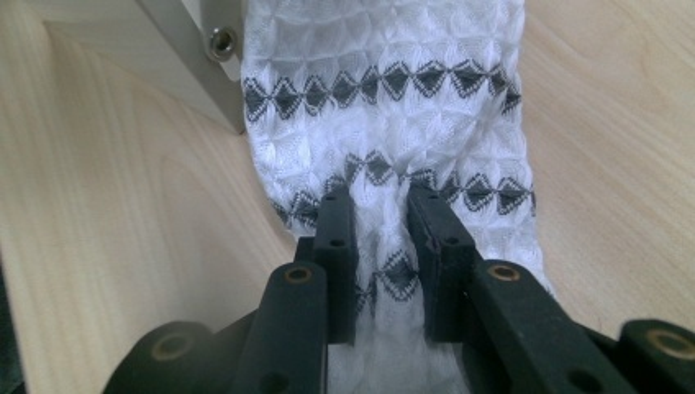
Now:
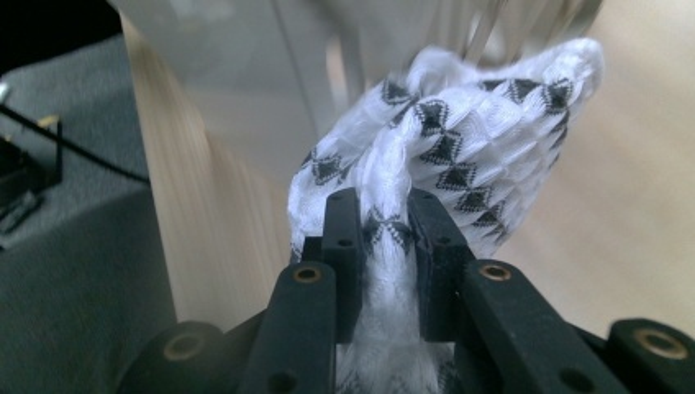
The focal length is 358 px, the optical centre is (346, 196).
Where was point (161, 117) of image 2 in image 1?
out of view
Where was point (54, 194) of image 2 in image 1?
out of view
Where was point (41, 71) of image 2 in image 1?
out of view
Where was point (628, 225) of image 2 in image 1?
[598, 80]
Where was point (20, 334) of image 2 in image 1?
out of view
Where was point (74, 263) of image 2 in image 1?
out of view
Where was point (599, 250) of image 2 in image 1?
[561, 114]
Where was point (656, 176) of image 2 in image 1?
[632, 16]
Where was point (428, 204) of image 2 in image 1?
on the gripper
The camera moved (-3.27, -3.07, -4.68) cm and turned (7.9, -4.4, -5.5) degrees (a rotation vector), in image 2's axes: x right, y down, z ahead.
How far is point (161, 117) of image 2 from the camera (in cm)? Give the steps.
Match in image 1: out of view, so can't triangulate
Depth by eye: about 26.6 cm
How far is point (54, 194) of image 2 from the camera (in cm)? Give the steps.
Match in image 1: out of view, so can't triangulate
Depth by eye: about 114.1 cm
